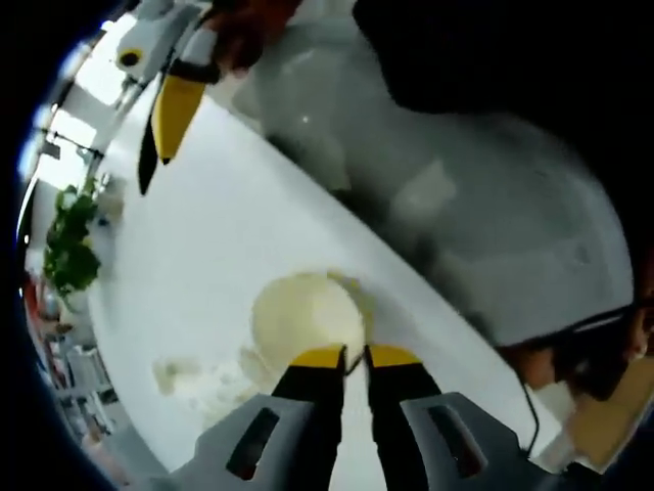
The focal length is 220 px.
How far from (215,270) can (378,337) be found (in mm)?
228

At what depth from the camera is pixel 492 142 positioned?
0.11m

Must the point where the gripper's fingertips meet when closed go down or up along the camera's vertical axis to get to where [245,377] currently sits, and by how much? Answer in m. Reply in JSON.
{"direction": "down", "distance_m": 0.083}

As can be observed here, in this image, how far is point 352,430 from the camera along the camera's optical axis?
0.653ft

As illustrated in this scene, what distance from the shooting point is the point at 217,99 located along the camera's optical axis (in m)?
0.33

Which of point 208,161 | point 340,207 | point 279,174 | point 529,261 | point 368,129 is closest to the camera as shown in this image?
point 529,261

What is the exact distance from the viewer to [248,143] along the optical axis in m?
0.28

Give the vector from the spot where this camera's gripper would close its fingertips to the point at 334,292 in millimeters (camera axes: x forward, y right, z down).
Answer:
(7, -6, -26)

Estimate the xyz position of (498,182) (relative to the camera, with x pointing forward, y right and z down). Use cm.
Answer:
(12.2, 10.5, -4.9)

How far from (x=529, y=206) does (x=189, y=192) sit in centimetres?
44.3

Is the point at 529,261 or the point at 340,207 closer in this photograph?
the point at 529,261

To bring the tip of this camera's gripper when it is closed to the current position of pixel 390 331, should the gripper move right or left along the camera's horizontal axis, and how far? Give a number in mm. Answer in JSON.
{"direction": "right", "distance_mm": 45}

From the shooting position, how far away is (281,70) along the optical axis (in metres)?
0.19

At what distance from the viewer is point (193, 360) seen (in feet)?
0.82

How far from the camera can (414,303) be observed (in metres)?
0.21

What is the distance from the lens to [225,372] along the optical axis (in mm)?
183

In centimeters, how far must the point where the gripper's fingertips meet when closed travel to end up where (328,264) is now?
11.4

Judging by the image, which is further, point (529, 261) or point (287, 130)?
point (287, 130)

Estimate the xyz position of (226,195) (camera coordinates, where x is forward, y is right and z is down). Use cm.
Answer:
(27.0, -17.7, -8.0)

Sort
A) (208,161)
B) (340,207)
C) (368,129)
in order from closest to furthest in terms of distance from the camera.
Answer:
(368,129) < (340,207) < (208,161)

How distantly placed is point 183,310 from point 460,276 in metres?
0.39

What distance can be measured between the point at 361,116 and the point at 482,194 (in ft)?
0.43

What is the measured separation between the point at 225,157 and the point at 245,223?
0.14 metres

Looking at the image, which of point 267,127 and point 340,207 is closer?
point 340,207

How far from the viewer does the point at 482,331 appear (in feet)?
0.67

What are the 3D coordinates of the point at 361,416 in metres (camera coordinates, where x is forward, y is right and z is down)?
(0.200, 0.014, 0.192)

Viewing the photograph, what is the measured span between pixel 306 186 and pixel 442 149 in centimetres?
16.0
